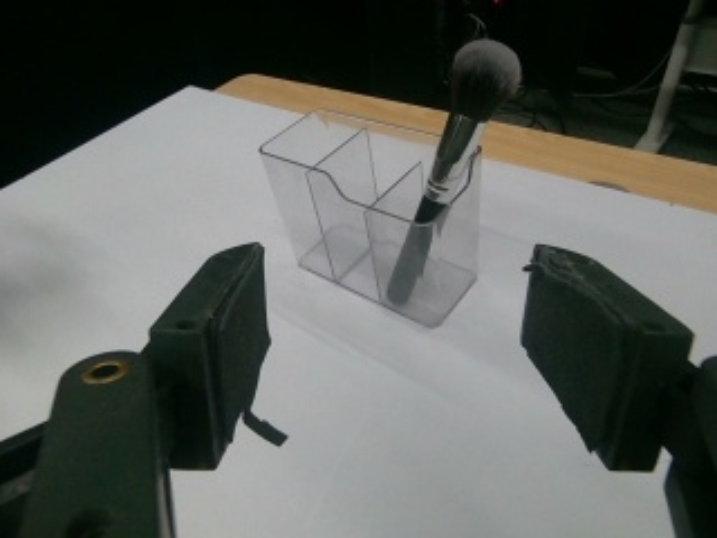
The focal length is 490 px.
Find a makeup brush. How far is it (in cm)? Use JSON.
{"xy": [485, 68], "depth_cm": 23.4}
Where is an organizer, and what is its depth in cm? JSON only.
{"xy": [346, 162], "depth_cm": 31.3}
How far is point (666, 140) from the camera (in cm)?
157.5
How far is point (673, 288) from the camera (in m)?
0.305
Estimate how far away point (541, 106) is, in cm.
182.5
